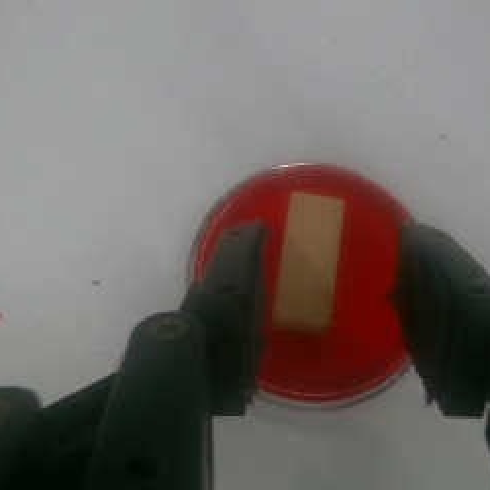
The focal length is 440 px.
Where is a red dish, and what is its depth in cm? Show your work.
Position in the image: (362, 270)
Edge pixels: (297, 164), (301, 401)
Size in pixels = √((301 − 297)² + (401 − 164)²) = 237 px
Physical size ≈ 7.5 cm
Depth = focal length × physical size ÷ size in pixels = 440 × 7.5 ÷ 237 = 13.9 cm
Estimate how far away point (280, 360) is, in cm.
13.2
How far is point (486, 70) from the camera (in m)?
0.18
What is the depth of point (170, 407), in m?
0.06
